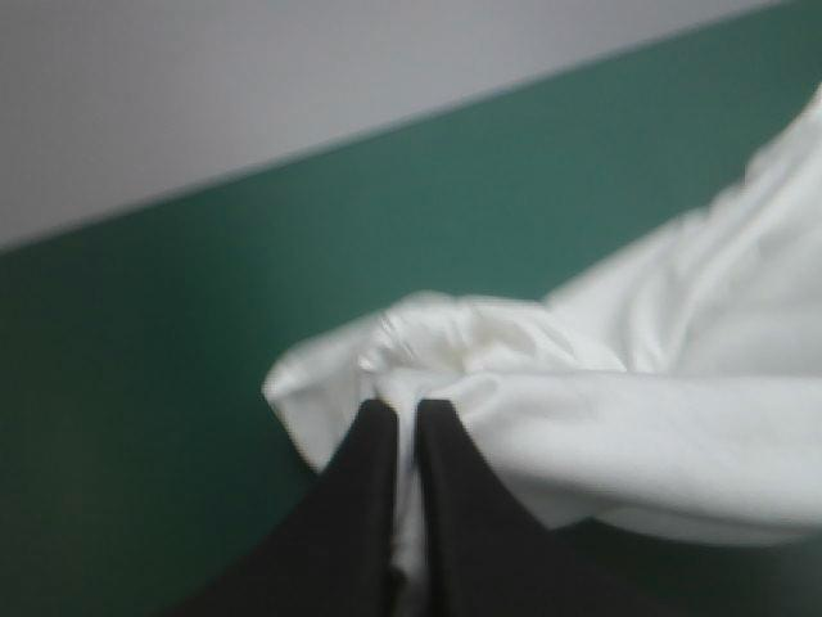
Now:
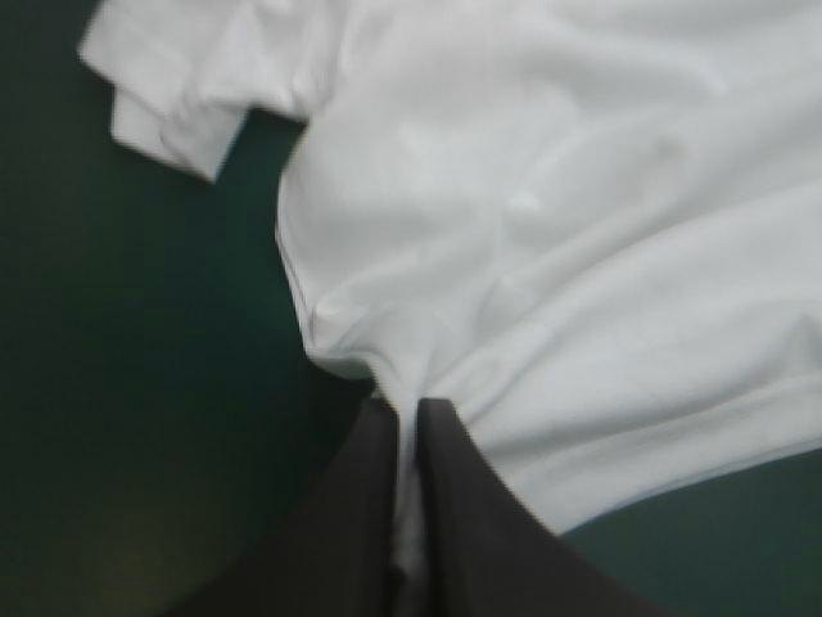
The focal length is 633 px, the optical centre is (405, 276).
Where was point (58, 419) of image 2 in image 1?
[125, 488]
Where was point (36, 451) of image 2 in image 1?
[113, 506]
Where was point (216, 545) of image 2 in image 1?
[210, 541]
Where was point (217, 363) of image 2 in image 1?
[208, 447]
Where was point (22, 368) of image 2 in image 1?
[106, 465]
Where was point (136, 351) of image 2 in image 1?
[166, 448]
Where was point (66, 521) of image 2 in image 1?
[129, 540]
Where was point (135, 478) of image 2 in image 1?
[166, 512]
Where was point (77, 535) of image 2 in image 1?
[136, 547]
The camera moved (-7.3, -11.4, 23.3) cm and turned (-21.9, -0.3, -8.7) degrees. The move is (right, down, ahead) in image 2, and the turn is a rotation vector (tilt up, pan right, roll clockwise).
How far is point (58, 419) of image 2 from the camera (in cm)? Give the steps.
Match in image 1: (125, 488)
Lens distortion: small
Without the rotation = (125, 488) rotated by (21.9, 0.3, 8.7) degrees = (130, 197)
Disparity in y = 197 - 419 = -222 px
Pixels from centre = 197 - 276 = -79 px
Depth = (focal length · move down - pixels from centre · move ahead) / disparity = (633 · (-11.4) - (-79) · 23.3) / (-222) = (-7216.2 - (-1840.7)) / (-222) = -5375.5 / (-222) = 24.2 cm
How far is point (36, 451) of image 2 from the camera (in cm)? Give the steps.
Match in image 1: (113, 506)
Lens distortion: small
Without the rotation = (113, 506) rotated by (21.9, 0.3, 8.7) degrees = (119, 212)
Disparity in y = 212 - 451 = -239 px
Pixels from centre = 212 - 276 = -64 px
Depth = (focal length · move down - pixels from centre · move ahead) / disparity = (633 · (-11.4) - (-64) · 23.3) / (-239) = (-7216.2 - (-1491.2)) / (-239) = -5725 / (-239) = 24.0 cm
